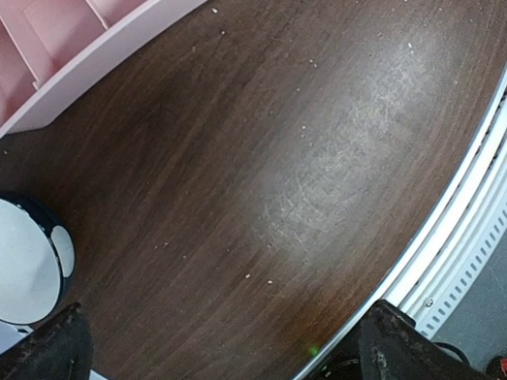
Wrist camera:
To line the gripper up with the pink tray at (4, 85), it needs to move 20.5 centimetres left.
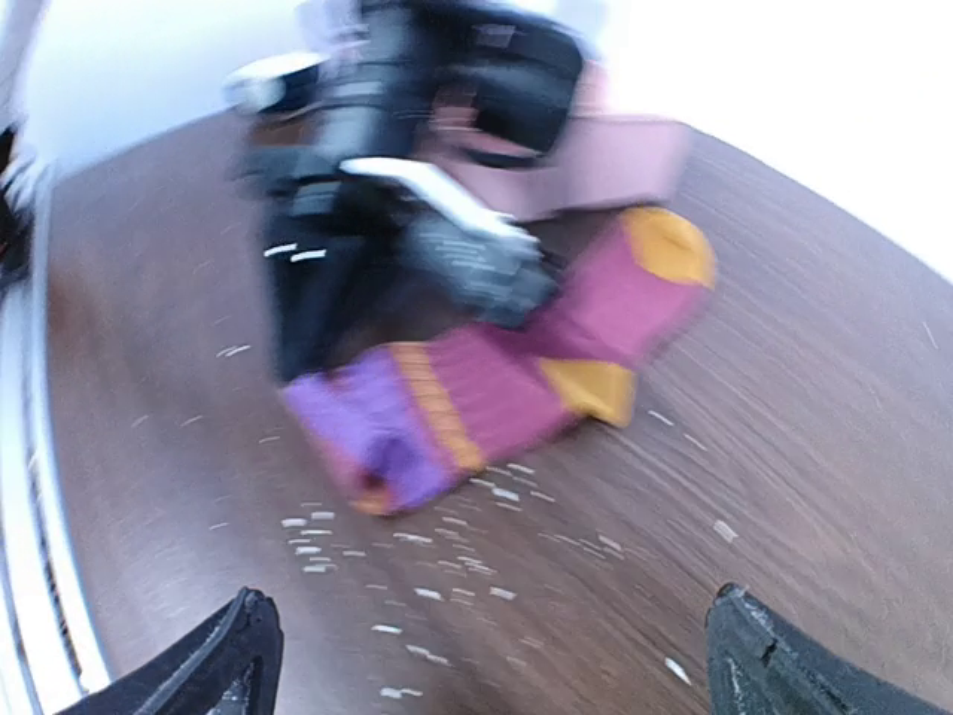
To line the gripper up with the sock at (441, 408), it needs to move 2.2 centimetres left.
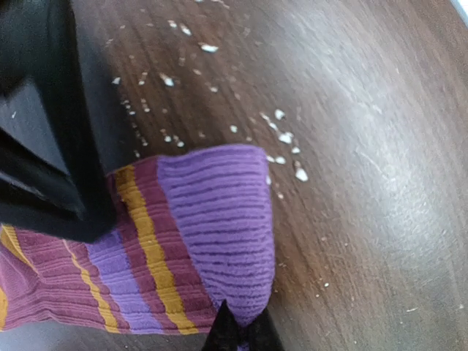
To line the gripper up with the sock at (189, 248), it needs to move 2.2 centimetres left.
